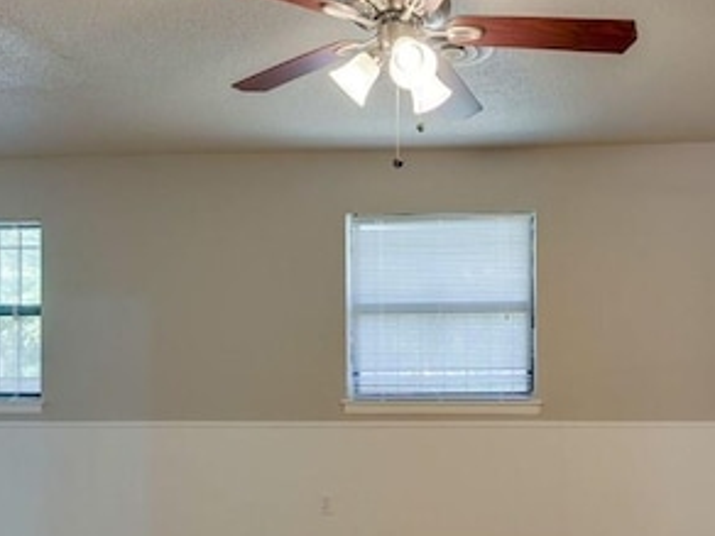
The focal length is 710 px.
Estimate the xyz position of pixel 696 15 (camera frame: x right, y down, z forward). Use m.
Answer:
(1.14, -0.84, 2.32)

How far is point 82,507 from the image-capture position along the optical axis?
4.21m

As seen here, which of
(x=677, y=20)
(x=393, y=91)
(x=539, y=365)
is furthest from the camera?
(x=539, y=365)

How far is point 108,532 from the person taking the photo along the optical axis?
164 inches

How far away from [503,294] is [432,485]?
1142 millimetres

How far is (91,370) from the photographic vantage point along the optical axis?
4.29 meters

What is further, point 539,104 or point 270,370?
point 270,370

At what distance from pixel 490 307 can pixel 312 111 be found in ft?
4.66

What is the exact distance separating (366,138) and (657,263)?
5.61 feet

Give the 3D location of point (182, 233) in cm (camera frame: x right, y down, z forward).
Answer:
(-97, -17, 428)

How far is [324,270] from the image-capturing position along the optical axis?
4089 millimetres

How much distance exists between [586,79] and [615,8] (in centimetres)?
63

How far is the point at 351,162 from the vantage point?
4.12 m

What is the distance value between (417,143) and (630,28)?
224cm

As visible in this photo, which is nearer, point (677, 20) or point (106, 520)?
point (677, 20)

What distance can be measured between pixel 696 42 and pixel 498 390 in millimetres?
2078

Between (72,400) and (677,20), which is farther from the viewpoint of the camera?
(72,400)

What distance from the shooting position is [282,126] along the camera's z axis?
369cm

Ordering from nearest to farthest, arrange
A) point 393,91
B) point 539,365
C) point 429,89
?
point 429,89 → point 393,91 → point 539,365

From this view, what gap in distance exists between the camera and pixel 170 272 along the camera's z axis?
4.26m

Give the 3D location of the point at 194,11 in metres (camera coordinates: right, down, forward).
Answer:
(-0.50, -0.82, 2.50)

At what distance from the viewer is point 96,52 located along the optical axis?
2.91 m

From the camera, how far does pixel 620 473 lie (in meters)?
3.62
